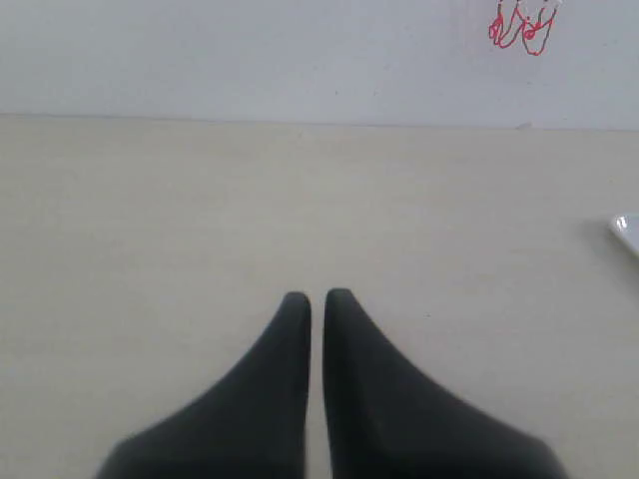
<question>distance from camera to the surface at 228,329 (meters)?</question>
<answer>0.361 meters.</answer>
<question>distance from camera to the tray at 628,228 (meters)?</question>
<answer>0.482 meters.</answer>
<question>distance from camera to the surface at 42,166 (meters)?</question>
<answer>0.552 meters.</answer>
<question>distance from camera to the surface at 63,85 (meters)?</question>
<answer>0.651 meters.</answer>
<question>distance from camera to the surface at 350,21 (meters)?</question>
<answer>0.614 meters.</answer>
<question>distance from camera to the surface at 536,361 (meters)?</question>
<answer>0.353 meters.</answer>
